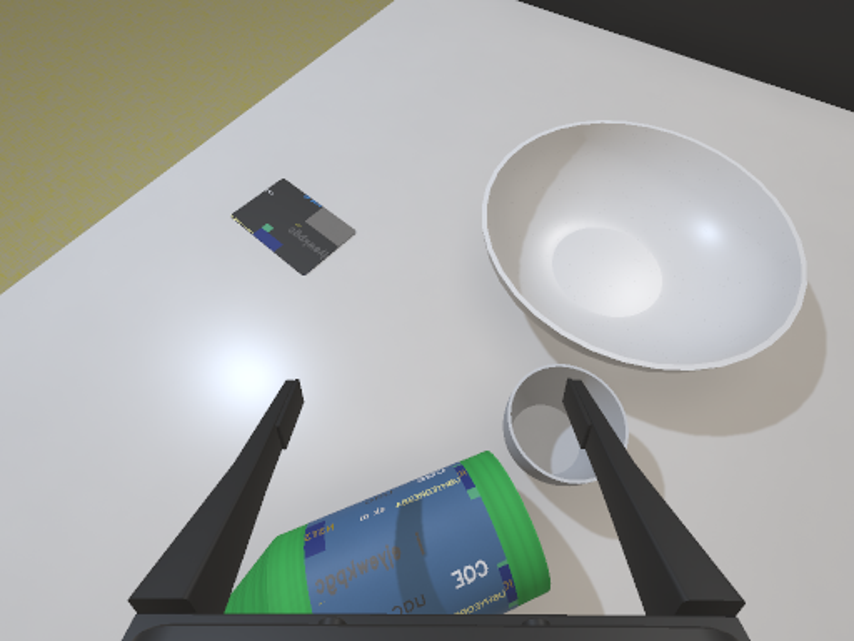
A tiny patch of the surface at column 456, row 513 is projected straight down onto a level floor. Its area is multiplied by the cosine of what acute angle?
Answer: Roughly 19°.
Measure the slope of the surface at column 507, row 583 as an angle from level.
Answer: Roughly 39°.
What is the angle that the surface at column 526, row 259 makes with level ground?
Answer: Roughly 29°.
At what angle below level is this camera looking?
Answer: Roughly 62°.
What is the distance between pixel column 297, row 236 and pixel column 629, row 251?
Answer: Roughly 24.6 centimetres.
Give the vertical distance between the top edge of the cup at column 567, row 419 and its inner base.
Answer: Roughly 4.2 centimetres.
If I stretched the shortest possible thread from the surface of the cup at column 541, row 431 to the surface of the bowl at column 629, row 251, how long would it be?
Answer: Roughly 1.0 centimetres.
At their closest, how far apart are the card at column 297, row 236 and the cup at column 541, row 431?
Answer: Roughly 16.7 centimetres.
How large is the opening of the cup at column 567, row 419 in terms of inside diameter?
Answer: Roughly 5.5 centimetres.
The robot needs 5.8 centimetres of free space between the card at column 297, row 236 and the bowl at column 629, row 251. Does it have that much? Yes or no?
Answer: Yes.
